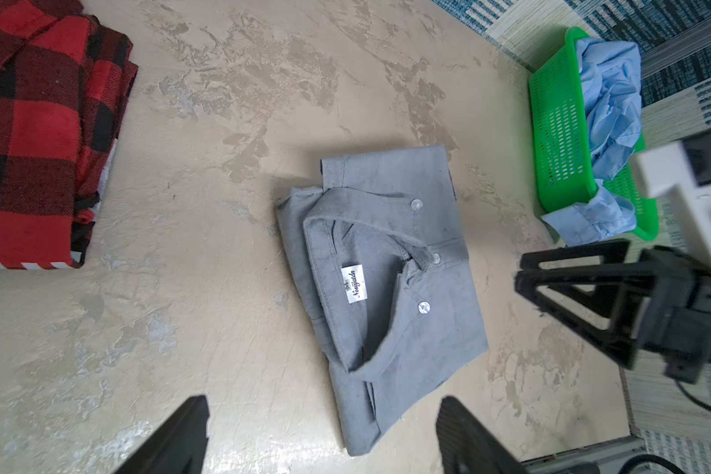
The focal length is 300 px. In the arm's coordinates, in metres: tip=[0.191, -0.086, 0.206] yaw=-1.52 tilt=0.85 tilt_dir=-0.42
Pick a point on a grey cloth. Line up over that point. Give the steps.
Grey cloth: pixel (381, 221)
Where the gripper would land: (216, 362)
Gap right in the image ~ 0.134 m
Gap up in the image ~ 0.122 m
Image right, in the arm's axes = (cos(yaw), sin(yaw)) = (cos(-1.52), sin(-1.52)) = (0.051, -0.999)
Image up, in the arm's axes = (-sin(yaw), cos(yaw)) = (0.999, 0.051)
Move = gap right * image right + gap up * image up = 0.134 * (0.051, -0.999) + 0.122 * (0.999, 0.051) = (0.129, -0.128) m
Target = tip + move = (0.191, -0.086) + (0.129, -0.128) = (0.320, -0.214) m
Length of the move = sqrt(0.129**2 + (-0.128)**2) = 0.182 m
Lined up already (within 0.02 m)? 0.182 >= 0.02, so no
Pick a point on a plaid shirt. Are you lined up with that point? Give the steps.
Plaid shirt: pixel (24, 75)
Where the gripper would land: (216, 362)
Gap right in the image ~ -0.151 m
Gap up in the image ~ 0.185 m
Image right, in the arm's axes = (cos(yaw), sin(yaw)) = (cos(-1.52), sin(-1.52)) = (0.051, -0.999)
Image up, in the arm's axes = (-sin(yaw), cos(yaw)) = (0.999, 0.051)
Move = gap right * image right + gap up * image up = -0.151 * (0.051, -0.999) + 0.185 * (0.999, 0.051) = (0.177, 0.160) m
Target = tip + move = (0.191, -0.086) + (0.177, 0.160) = (0.368, 0.074) m
Length of the move = sqrt(0.177**2 + 0.160**2) = 0.239 m
Lined up (within 0.02 m)? 0.239 >= 0.02, so no
